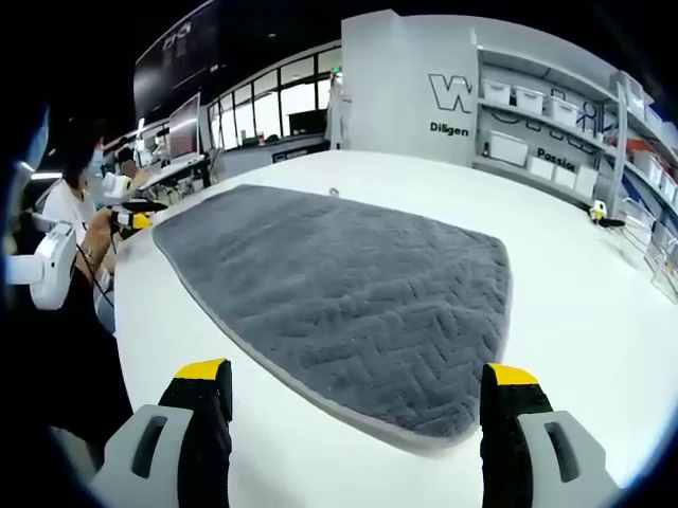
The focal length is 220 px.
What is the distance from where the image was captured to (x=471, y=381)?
136 mm

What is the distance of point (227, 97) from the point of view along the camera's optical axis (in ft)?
13.643

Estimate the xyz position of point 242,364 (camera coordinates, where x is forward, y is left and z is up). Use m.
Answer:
(0.161, 0.093, -0.086)

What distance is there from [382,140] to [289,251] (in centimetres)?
274.9

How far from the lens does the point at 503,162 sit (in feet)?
5.163

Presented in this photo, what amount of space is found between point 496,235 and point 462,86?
2.548 metres

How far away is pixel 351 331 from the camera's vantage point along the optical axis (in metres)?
0.188

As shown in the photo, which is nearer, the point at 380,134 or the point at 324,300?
the point at 324,300

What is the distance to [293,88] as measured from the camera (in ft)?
10.674

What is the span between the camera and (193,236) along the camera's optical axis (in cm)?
35.8

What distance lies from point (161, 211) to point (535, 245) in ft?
3.411

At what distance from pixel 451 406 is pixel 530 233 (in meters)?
0.404

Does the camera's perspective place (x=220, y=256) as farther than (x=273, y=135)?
No

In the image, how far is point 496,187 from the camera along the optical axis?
23.92 inches

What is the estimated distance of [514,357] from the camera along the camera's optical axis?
0.151 m

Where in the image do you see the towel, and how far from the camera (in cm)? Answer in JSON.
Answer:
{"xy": [340, 291], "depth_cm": 23.1}

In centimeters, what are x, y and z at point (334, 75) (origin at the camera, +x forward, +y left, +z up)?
(205.6, 20.7, 234.3)

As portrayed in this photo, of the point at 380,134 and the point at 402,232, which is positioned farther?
the point at 380,134
